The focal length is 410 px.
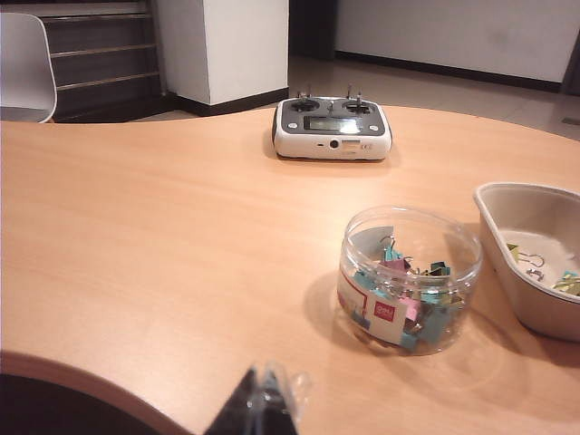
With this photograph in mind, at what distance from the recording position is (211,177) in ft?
1.766

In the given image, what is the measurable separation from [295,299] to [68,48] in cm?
317.9

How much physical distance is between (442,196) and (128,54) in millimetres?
3292

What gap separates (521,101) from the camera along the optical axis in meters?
4.065

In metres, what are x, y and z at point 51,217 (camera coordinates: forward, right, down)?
(0.436, -0.260, -0.001)

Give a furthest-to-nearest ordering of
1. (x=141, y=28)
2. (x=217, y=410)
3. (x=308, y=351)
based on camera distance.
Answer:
1. (x=141, y=28)
2. (x=308, y=351)
3. (x=217, y=410)

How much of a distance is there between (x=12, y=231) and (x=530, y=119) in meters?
3.970

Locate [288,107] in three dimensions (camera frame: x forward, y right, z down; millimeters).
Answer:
(647, -14, -175)

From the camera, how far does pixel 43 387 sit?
27.8cm

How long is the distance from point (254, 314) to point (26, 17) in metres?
1.978

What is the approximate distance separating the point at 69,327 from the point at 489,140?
0.664m

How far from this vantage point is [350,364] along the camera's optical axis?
0.282m

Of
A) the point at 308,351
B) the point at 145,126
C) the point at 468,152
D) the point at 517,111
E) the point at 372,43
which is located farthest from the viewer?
the point at 372,43

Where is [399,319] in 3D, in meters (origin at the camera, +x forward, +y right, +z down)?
(0.281, 0.069, 0.069)

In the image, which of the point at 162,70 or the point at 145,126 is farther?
the point at 162,70

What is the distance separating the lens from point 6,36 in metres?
1.735

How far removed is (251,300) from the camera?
334 millimetres

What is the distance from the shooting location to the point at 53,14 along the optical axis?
8.791 feet

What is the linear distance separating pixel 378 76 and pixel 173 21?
8.294ft

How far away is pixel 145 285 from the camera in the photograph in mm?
347

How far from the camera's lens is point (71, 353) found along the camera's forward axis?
0.283 meters

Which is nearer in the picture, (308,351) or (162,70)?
(308,351)

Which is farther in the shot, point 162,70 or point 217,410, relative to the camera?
point 162,70
